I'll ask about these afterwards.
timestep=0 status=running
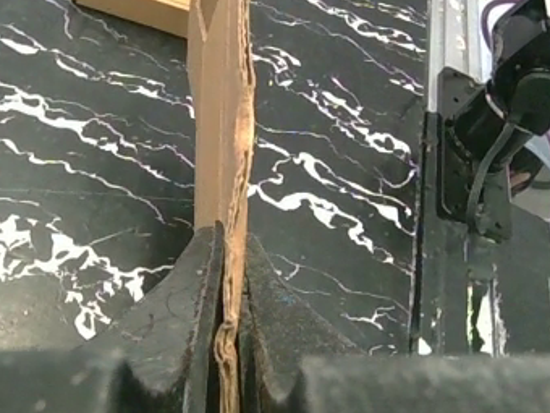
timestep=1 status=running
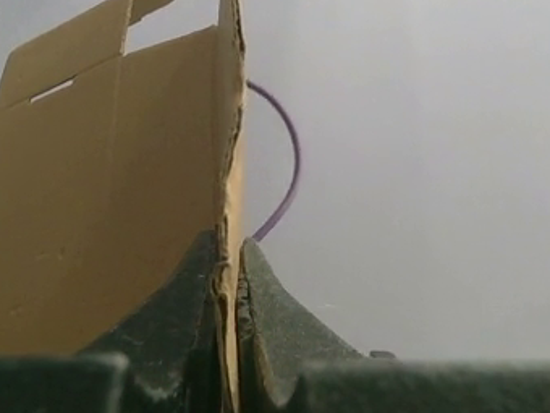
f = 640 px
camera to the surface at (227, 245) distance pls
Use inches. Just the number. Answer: 5.0
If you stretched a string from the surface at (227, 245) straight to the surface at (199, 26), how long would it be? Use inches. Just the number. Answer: 25.9
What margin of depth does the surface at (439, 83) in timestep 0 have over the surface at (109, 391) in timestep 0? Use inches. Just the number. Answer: 24.1
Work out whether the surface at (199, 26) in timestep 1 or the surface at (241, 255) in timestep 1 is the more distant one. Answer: surface at (199, 26) in timestep 1
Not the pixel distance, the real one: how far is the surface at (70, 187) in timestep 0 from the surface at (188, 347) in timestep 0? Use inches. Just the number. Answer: 13.9
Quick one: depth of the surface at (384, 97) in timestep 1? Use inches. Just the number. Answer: 29.2
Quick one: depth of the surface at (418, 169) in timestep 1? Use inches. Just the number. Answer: 29.6
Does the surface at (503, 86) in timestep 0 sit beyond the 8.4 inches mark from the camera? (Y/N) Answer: Y
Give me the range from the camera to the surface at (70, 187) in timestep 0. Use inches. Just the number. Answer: 16.2
